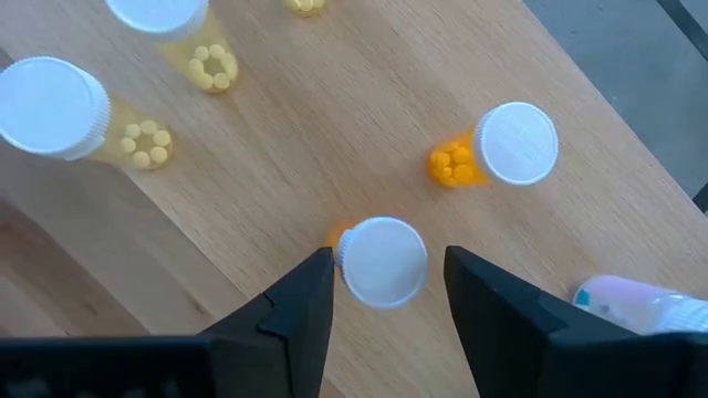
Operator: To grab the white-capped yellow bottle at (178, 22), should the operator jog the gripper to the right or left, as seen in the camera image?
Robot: left
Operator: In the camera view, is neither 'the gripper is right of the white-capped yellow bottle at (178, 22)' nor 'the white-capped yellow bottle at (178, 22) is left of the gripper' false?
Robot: yes
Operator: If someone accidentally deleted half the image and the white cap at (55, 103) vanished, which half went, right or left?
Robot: left
